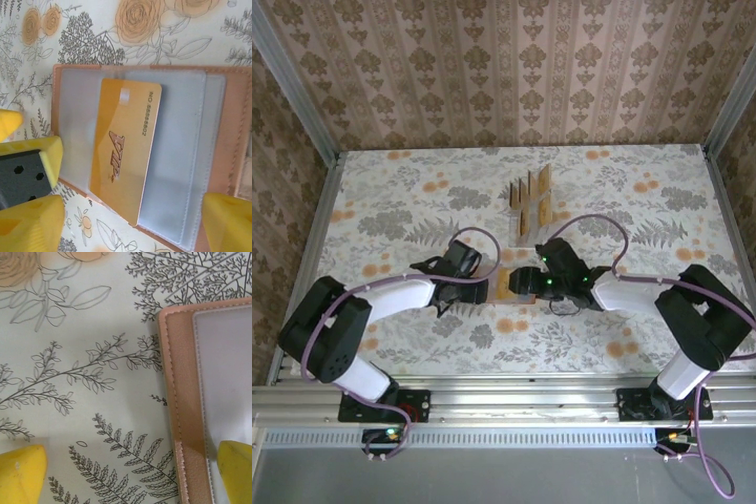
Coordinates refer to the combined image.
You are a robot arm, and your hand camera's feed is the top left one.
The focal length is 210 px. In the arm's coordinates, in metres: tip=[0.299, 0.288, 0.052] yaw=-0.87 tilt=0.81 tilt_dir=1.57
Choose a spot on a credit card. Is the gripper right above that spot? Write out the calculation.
Credit card: at (124, 152)
Going straight down, the gripper lands at: (172, 186)
Offset right in the picture ≈ -0.026 m
Offset up in the picture ≈ 0.021 m
Picture right, in the arm's axes = (cos(yaw), sin(yaw)) = (cos(-0.87), sin(-0.87)) = (0.645, -0.764)
Picture up, in the arm's axes = (-sin(yaw), cos(yaw)) = (0.764, 0.645)
Move = offset right × picture right + offset up × picture up = -0.026 × (0.645, -0.764) + 0.021 × (0.764, 0.645) = (-0.001, 0.033) m
Target = tip + move = (0.299, 0.288) + (-0.001, 0.033) = (0.298, 0.321) m
Length of the move = √((-0.001)² + 0.033²) = 0.033 m
Lined up (within 0.02 m)? 0.033 ≥ 0.02, so no
